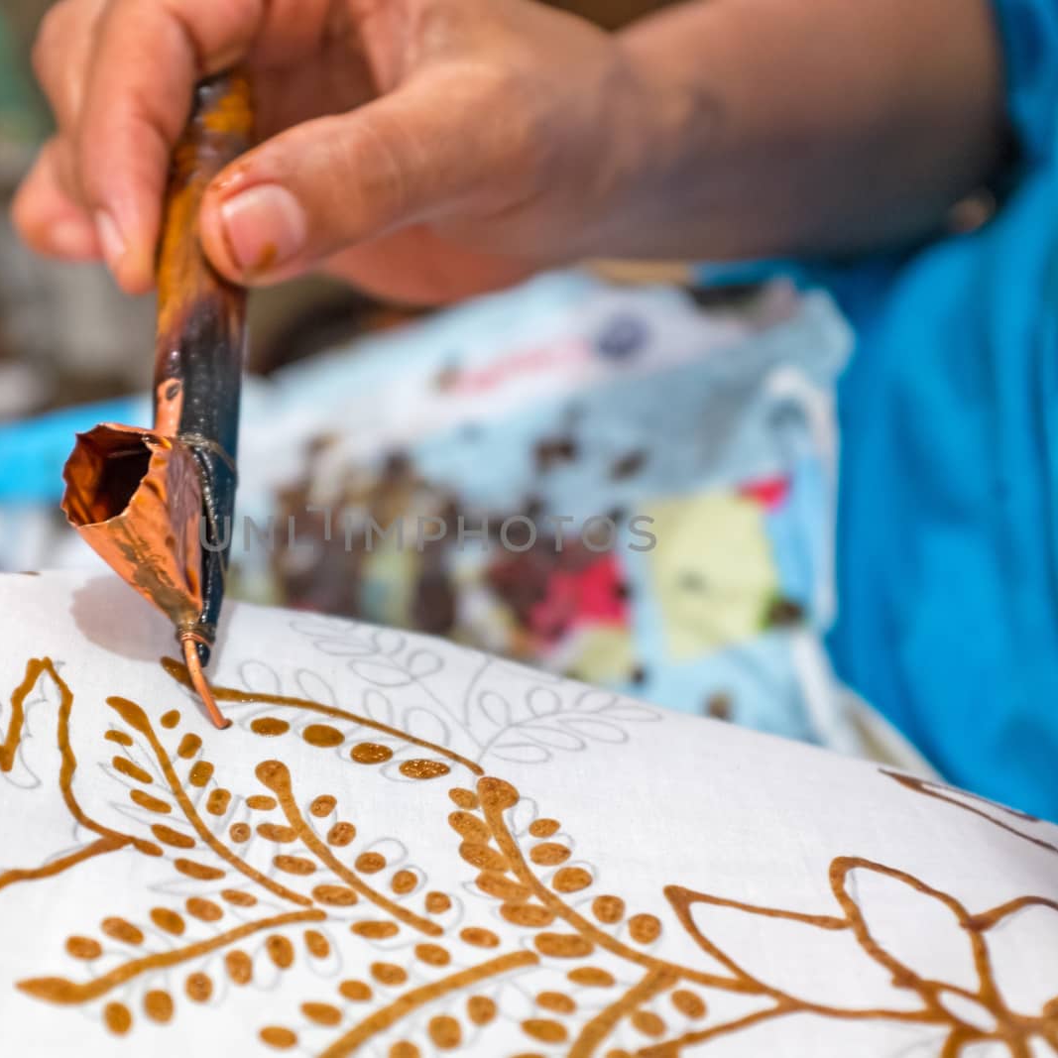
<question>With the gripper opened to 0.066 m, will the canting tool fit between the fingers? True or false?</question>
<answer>True.</answer>
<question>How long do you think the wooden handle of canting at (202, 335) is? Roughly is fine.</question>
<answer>Roughly 0.12 m.</answer>
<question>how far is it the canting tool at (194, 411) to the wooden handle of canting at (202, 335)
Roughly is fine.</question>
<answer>Roughly 0.02 m.</answer>
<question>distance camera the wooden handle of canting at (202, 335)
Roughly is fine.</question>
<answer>Roughly 0.32 m.</answer>
